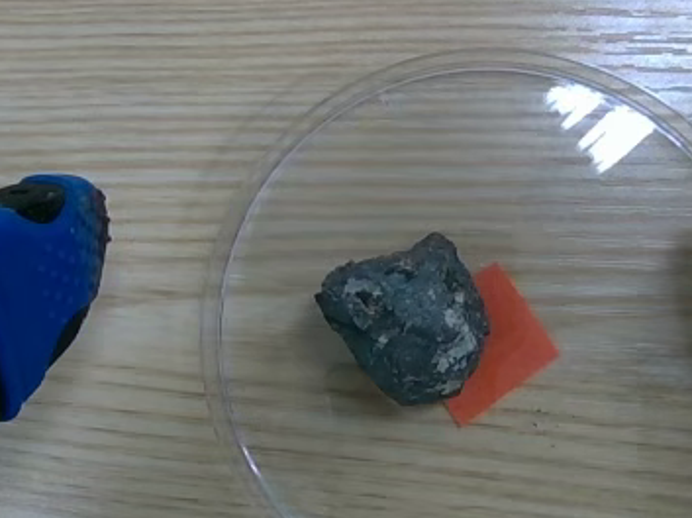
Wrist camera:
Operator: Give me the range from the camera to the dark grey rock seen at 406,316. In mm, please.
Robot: 117 millimetres
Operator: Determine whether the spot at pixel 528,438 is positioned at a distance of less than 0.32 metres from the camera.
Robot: yep
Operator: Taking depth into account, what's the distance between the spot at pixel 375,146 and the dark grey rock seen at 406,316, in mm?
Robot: 32 millimetres
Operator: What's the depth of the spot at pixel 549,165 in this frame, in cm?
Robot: 13.2 centimetres
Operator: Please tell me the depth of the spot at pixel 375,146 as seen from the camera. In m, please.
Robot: 0.133 metres
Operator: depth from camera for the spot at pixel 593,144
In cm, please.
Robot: 13.2 centimetres
